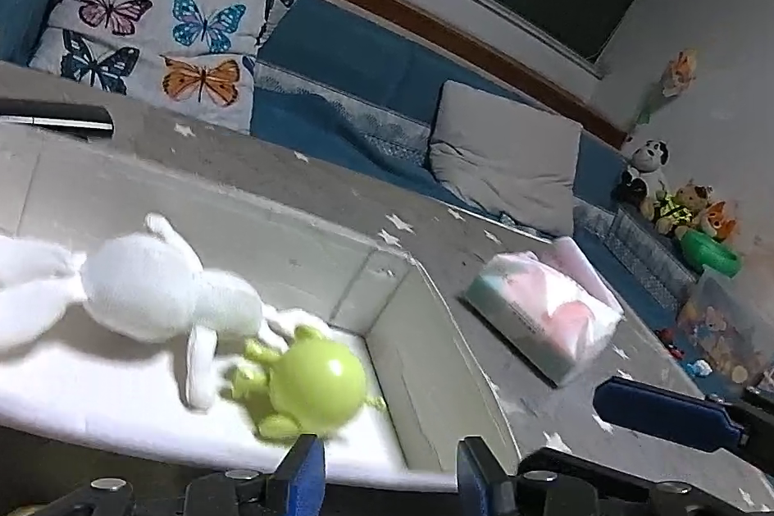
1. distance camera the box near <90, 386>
approx. 26.3cm
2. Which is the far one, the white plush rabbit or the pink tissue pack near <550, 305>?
the pink tissue pack
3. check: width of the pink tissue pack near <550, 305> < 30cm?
yes
